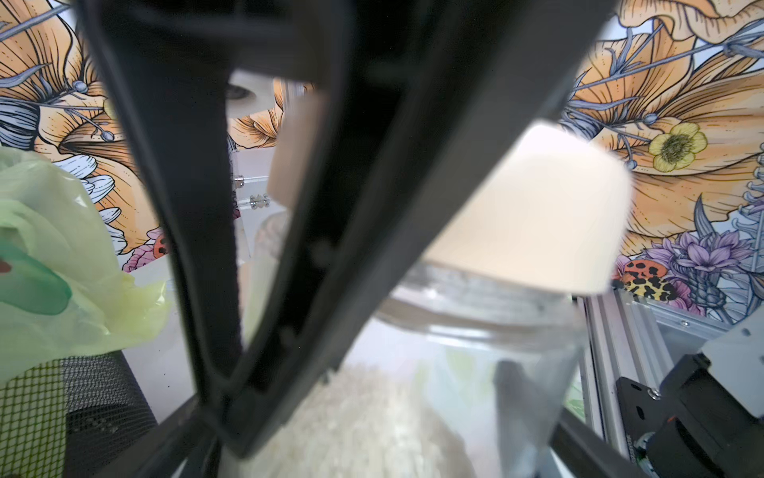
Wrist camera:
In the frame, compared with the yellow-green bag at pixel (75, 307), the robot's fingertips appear lower.
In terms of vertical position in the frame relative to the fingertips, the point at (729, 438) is further down.
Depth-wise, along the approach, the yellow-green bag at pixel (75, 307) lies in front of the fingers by 0.04 metres.
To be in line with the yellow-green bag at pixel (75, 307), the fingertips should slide 0.14 metres to the left.
